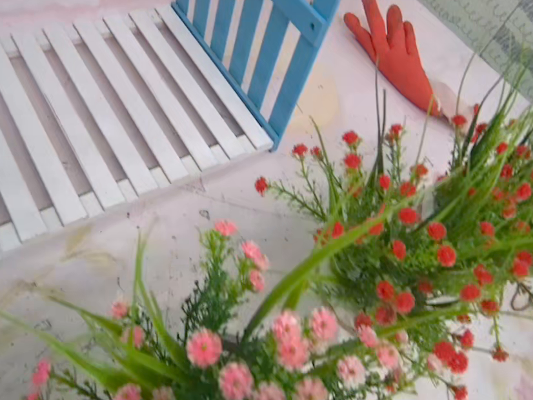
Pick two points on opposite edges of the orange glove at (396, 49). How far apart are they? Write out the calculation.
Real size ≈ 15.9 cm
Opposite edges: (363, 4), (440, 107)
Size in the image = √((440 − 363)² + (107 − 4)²) = 129 px
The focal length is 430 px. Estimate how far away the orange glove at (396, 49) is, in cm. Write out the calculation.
Depth = focal length × real size ÷ size in the image = 430 × 15.9 ÷ 129 = 53.0 cm
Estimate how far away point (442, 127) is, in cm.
53.1
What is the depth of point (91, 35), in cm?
44.0
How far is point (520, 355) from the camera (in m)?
0.39
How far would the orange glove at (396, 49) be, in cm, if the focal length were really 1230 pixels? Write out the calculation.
Depth = focal length × real size ÷ size in the image = 1230 × 15.9 ÷ 129 = 151.6 cm
